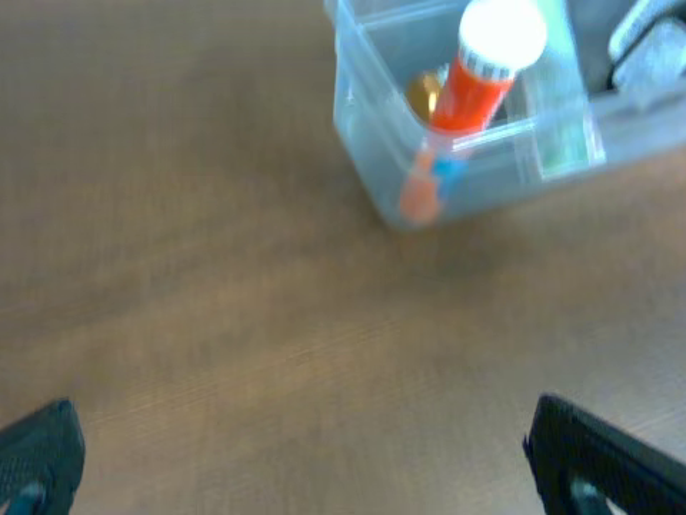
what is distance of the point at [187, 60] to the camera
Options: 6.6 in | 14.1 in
14.1 in
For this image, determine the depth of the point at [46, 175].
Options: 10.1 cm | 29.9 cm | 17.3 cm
29.9 cm
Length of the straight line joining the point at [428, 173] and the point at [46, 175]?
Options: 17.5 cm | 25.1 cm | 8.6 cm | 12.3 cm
25.1 cm
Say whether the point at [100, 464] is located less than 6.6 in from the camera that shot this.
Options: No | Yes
No
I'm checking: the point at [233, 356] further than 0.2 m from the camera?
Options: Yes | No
Yes
